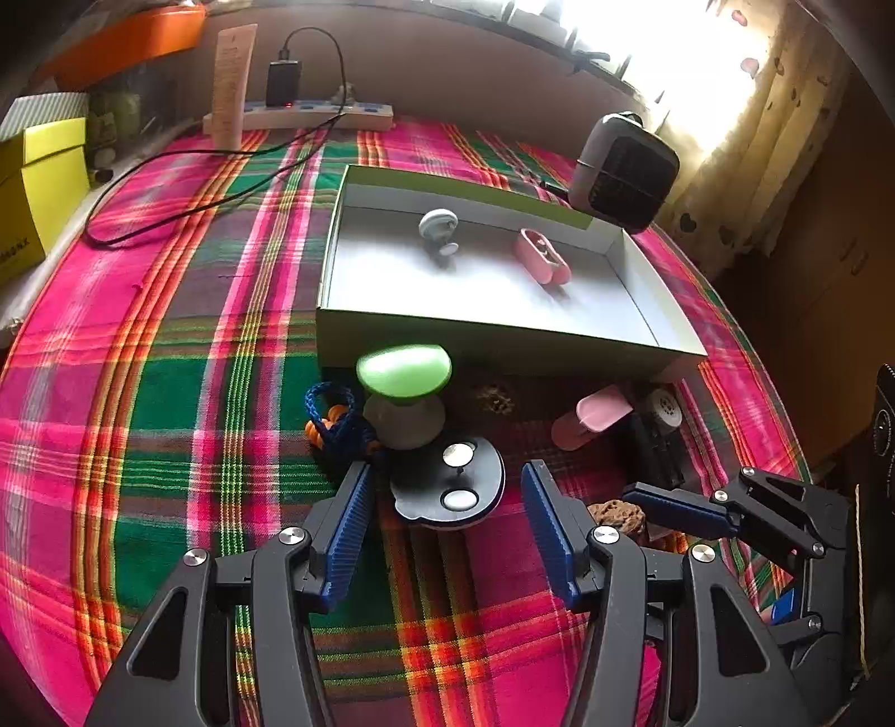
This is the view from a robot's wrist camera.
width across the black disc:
4.0 centimeters
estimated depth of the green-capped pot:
11.2 centimeters
